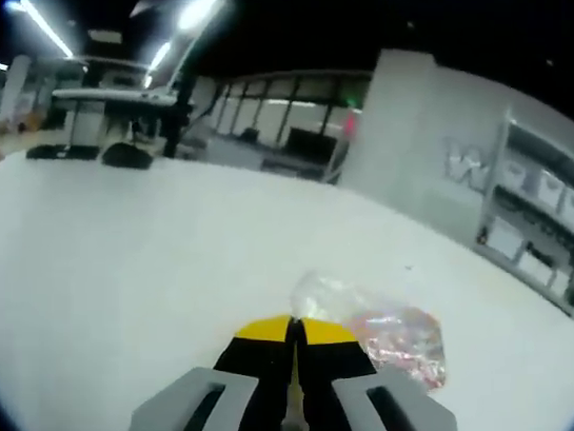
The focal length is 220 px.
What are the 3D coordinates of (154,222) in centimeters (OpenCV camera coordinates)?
(-12.9, 0.7, 19.1)

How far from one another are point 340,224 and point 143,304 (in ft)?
1.123

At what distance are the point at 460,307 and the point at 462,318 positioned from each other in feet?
0.103

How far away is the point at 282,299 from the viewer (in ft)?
0.504

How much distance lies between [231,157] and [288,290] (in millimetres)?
2162

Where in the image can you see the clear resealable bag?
[380,327]

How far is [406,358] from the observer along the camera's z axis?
10.3 centimetres

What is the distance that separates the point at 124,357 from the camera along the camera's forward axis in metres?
0.067

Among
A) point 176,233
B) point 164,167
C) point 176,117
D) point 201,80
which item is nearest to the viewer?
point 176,233

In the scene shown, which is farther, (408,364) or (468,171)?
(468,171)

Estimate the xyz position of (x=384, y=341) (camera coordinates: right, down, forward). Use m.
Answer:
(0.062, 0.081, 0.116)

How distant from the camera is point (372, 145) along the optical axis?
2.409 metres

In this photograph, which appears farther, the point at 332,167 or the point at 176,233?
the point at 332,167

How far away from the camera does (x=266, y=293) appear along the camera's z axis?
15.5 centimetres

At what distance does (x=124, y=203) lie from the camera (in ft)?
0.655

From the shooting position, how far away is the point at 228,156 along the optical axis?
217.2cm

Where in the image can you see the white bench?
(96, 258)

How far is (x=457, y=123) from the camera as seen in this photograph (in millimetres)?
1818

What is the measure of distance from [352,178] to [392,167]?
51.5 centimetres
